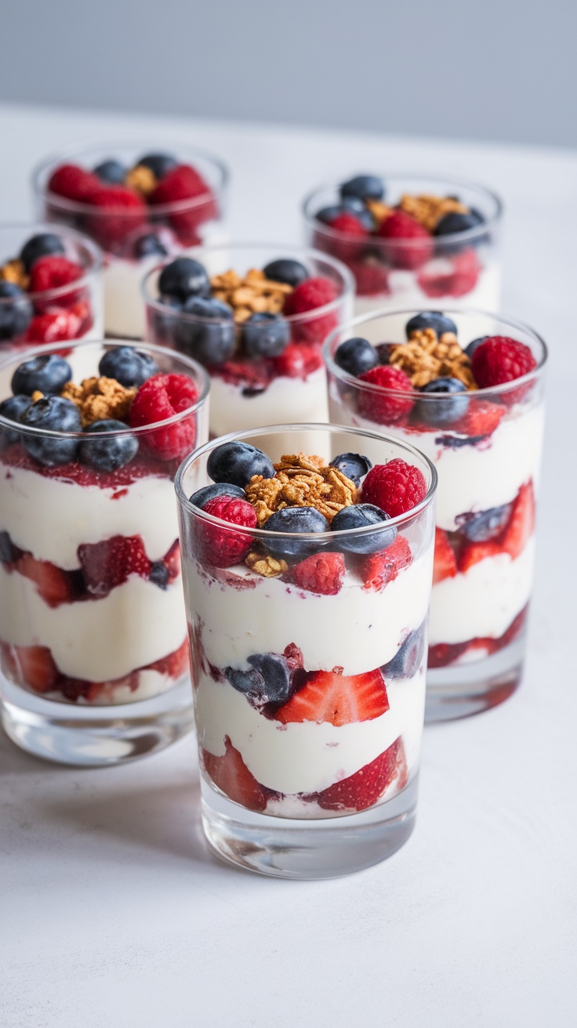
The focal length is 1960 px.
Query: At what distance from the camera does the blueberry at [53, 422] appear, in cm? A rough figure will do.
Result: About 56 cm.
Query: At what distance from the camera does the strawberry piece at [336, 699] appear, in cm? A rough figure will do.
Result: About 52 cm.
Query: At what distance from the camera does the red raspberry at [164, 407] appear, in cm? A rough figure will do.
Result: About 57 cm.
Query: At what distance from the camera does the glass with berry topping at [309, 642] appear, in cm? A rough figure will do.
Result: About 51 cm.
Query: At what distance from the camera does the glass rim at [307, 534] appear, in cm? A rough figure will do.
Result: About 50 cm.
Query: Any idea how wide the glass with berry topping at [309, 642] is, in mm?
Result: About 62 mm.
